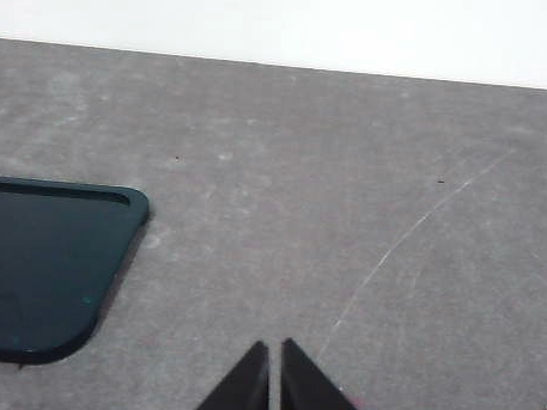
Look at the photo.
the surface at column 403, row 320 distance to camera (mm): 306
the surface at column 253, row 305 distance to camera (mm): 307
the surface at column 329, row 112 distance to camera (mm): 577
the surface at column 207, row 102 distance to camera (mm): 576
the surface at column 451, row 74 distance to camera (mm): 691
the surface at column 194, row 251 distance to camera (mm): 346
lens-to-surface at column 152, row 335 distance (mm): 280
